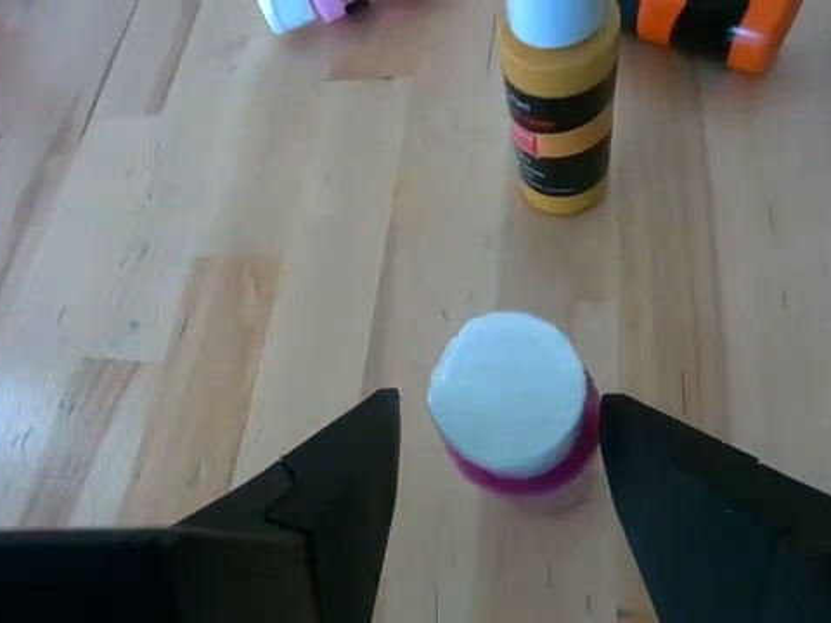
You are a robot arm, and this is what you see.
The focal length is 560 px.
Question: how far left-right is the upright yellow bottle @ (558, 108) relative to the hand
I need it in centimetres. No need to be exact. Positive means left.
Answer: -2

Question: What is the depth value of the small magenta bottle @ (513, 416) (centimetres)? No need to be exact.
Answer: 9

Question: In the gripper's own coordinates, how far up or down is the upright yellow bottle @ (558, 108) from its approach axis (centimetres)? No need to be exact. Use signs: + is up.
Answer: 6

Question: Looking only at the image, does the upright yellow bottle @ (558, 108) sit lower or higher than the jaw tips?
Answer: higher

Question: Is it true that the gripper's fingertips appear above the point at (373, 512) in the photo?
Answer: yes

